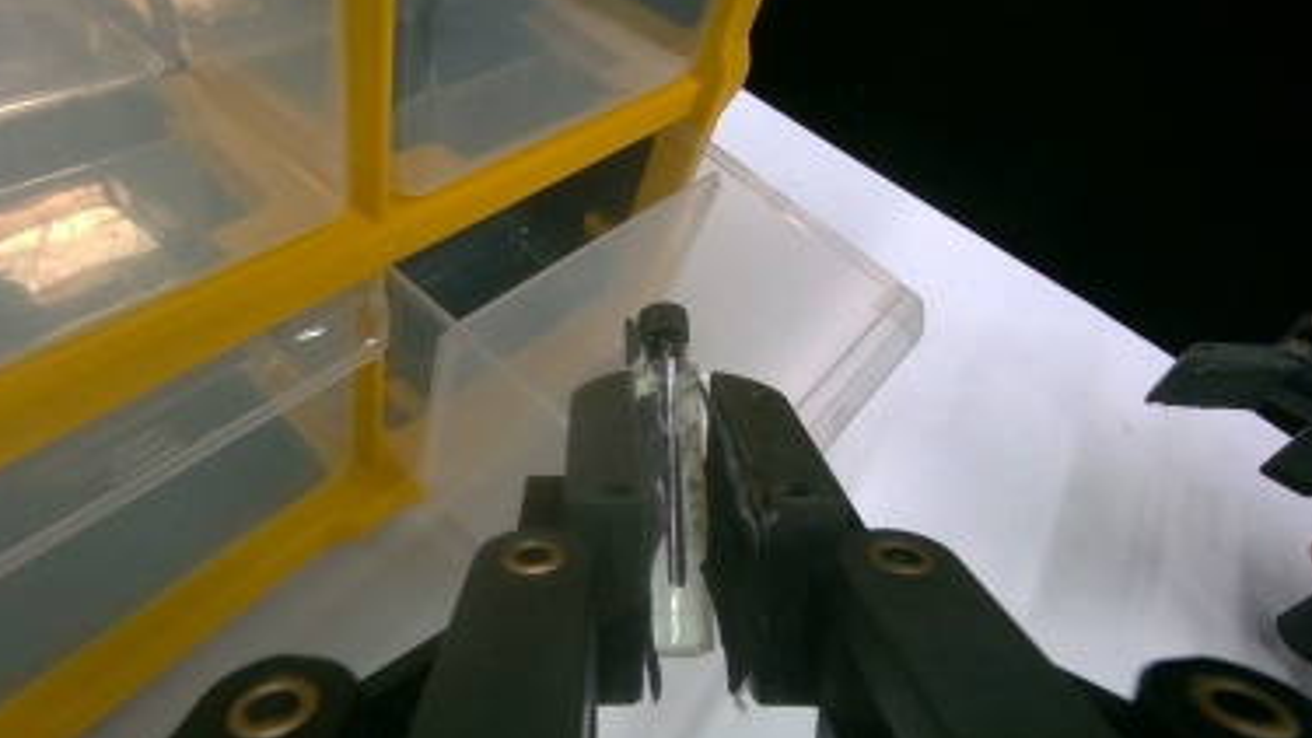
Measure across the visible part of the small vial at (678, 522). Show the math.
Real size ≈ 4.4 cm
Endpoints: (662, 305), (689, 657)
Size in pixels = √((689 − 662)² + (657 − 305)²) = 353 px
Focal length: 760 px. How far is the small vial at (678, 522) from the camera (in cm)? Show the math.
Depth = focal length × real size / size in pixels = 760 × 4.4 / 353 = 9.5 cm
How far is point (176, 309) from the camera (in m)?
0.133
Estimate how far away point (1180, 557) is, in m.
0.322
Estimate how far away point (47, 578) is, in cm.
15.7
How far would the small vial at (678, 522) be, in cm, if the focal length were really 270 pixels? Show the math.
Depth = focal length × real size / size in pixels = 270 × 4.4 / 353 = 3.4 cm
